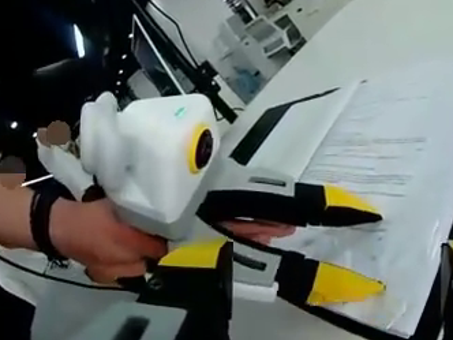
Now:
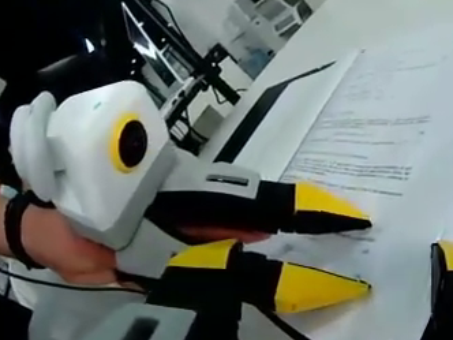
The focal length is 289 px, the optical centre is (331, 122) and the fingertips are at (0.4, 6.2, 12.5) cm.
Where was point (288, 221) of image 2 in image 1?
[317, 216]
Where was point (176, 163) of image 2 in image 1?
[223, 167]
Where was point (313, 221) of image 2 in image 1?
[338, 216]
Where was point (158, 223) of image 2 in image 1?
[205, 218]
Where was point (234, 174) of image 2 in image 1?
[273, 177]
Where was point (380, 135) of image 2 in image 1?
[383, 151]
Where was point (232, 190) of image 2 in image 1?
[273, 189]
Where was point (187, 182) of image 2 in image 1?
[234, 183]
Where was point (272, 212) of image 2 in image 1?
[305, 208]
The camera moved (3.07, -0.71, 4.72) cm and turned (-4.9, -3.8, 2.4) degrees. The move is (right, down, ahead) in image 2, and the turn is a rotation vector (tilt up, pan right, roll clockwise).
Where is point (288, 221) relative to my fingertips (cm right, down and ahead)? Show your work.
Match in image 1: (317, 216)
Lens distortion: small
Without the rotation = (317, 216) rotated by (4.9, 3.8, -2.4) degrees = (340, 189)
Parallax in x = 340 - 288 = 52 px
Pixels from centre = 340 - 331 = 9 px
Depth = (focal length * move right - pixels from centre * move ahead) / parallax = (289 * 3.07 - 9 * 4.72) / 52 = (887.23 - 42.48) / 52 = 844.75 / 52 = 16.2 cm
Right of the camera ~ -2.5 cm
Down from the camera ~ 5.8 cm
Offset = (right, down, depth) - fingertips = (-2.5, 5.8, 16.2) - (0.4, 6.2, 12.5) = (-2.9, -0.4, 3.7) cm
Would the fingertips close on that exact spot? no
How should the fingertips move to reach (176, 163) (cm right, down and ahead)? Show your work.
Match in image 1: (223, 167)
Lens distortion: too large to triangulate
Depth ~ 16.3 cm
Right of the camera ~ -9.8 cm
Down from the camera ~ 2.6 cm
Offset = (right, down, depth) - fingertips = (-9.8, 2.6, 16.3) - (0.4, 6.2, 12.5) = (-10.2, -3.6, 3.8) cm
Would the fingertips close on that exact spot? no
